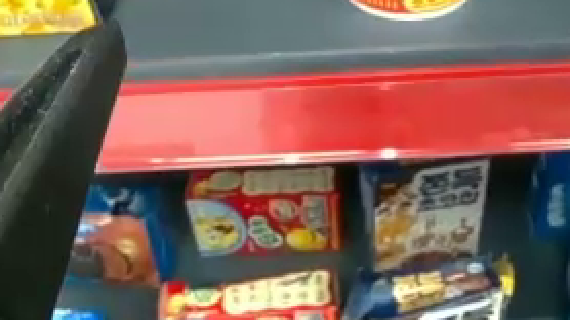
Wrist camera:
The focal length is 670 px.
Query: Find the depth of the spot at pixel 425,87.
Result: 27.3 cm
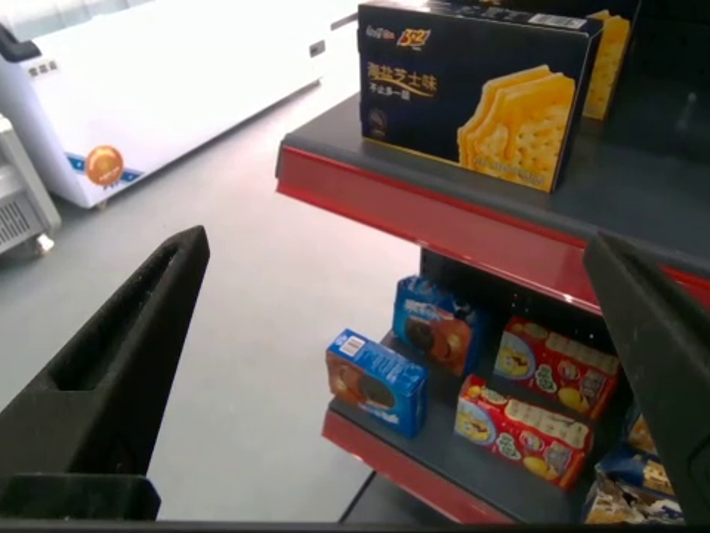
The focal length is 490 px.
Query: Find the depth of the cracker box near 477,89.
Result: 30.9 cm
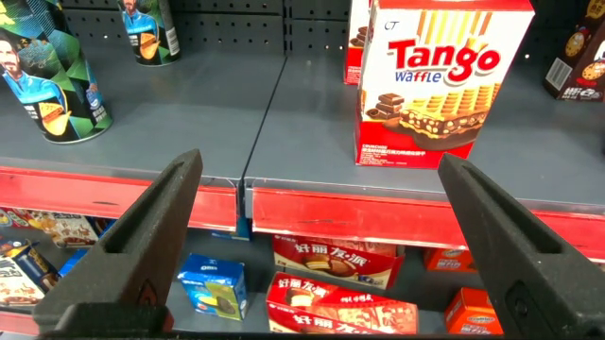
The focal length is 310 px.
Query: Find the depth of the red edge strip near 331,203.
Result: 26.7 cm
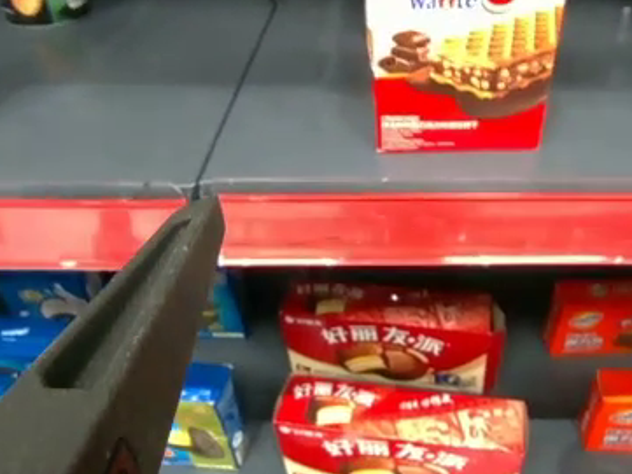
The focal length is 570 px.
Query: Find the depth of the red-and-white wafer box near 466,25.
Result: 28.8 cm
